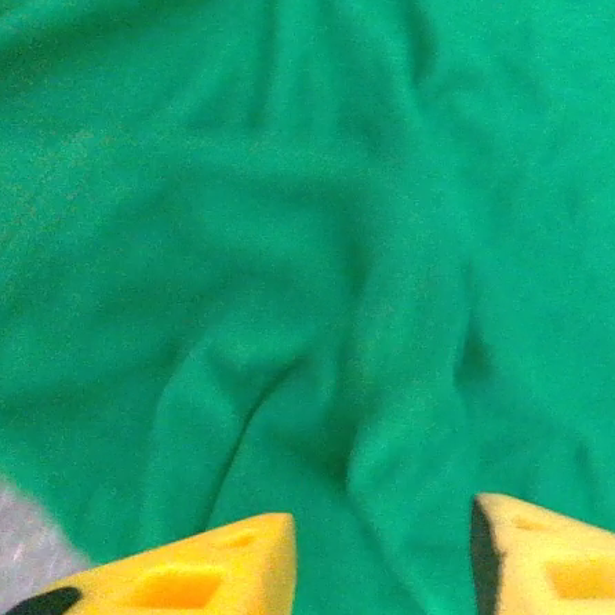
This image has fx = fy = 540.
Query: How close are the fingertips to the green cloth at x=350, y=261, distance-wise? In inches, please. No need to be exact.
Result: 4 inches
